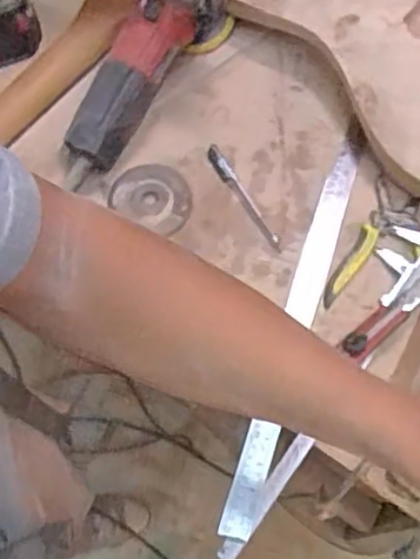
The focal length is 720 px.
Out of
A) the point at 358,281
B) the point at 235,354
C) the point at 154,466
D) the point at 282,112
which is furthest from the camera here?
the point at 154,466

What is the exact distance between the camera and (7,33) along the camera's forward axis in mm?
810

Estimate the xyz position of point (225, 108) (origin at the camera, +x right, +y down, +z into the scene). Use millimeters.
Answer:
(17, -195, 846)

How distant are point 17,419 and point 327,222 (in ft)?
1.265

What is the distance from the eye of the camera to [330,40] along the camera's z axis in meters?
0.796

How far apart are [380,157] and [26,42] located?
1.345 ft

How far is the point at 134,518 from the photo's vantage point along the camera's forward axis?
127.5cm

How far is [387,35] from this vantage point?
0.789 metres

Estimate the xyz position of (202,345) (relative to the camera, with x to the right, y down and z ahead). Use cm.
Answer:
(-0.4, 3.6, 38.0)

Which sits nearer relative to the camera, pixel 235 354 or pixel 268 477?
pixel 235 354

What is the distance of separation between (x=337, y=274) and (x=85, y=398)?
0.774 meters

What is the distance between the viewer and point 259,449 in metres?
0.684

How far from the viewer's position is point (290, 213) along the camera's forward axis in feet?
2.592

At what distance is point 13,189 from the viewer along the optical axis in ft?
1.109

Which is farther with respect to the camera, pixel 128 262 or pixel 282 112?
pixel 282 112

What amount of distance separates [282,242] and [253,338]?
39.9cm

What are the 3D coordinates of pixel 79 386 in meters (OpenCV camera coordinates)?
(-0.257, 0.213, 1.402)

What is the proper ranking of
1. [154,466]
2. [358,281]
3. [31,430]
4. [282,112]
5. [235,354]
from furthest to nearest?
[154,466]
[282,112]
[358,281]
[31,430]
[235,354]

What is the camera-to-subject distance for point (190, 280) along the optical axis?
38.4 cm

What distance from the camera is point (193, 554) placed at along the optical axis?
4.373ft

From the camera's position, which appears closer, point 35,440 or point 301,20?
point 35,440

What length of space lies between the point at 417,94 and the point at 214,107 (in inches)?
8.83

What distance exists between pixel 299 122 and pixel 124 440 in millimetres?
762
